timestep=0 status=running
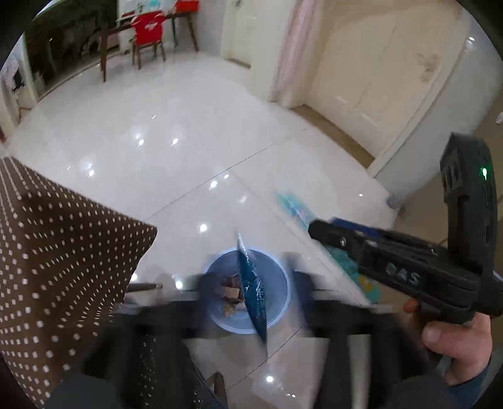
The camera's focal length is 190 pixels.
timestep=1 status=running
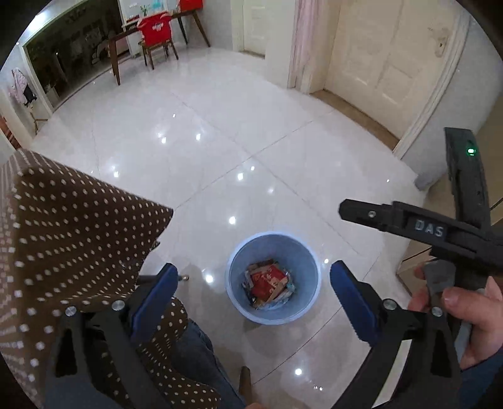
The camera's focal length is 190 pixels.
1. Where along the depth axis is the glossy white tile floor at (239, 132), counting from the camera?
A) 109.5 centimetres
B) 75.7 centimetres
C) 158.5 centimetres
A
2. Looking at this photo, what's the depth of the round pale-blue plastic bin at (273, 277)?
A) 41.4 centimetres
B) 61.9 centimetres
B
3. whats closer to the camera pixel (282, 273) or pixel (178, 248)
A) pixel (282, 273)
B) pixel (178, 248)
A
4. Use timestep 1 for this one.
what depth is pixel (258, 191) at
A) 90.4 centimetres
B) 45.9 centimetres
A
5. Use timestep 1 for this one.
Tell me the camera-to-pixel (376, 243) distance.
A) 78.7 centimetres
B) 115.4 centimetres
A
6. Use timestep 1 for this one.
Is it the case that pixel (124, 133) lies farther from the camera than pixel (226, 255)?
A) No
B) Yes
B
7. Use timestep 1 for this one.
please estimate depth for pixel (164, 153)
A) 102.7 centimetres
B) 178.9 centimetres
A
